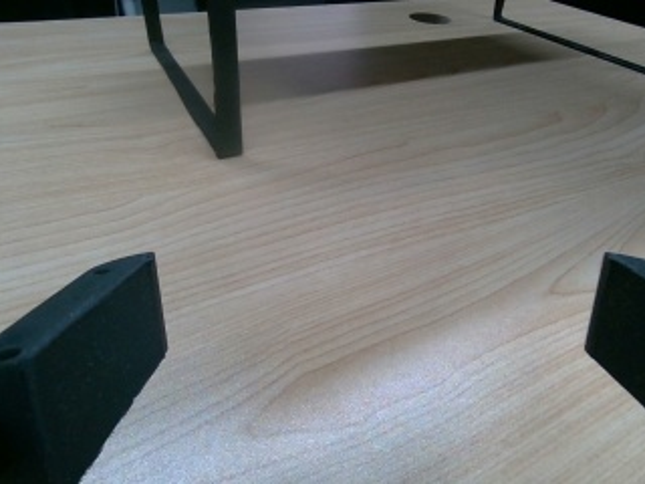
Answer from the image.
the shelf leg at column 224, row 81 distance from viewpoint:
280 millimeters.
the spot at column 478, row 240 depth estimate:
248 millimeters.
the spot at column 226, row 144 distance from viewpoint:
300 millimeters.
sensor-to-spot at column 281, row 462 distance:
148 millimeters.
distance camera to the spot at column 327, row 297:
208 millimeters.
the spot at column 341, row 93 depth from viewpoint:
401 millimeters.
